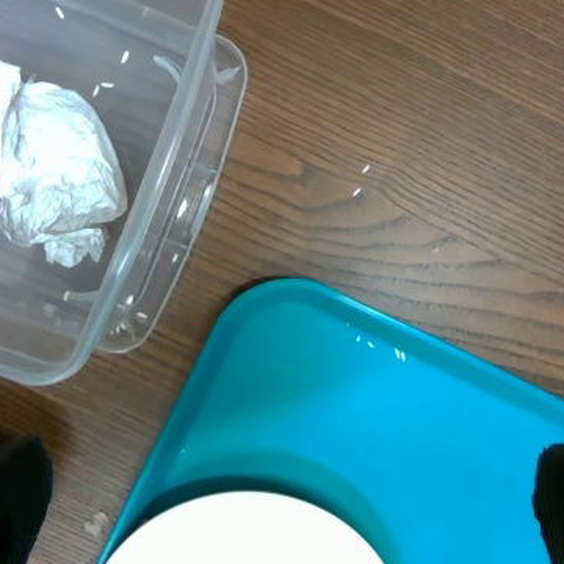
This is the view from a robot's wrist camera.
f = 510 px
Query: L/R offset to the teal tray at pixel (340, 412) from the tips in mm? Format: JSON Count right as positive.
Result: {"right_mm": 28}
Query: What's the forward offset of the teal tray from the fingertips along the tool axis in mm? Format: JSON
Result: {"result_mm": 170}
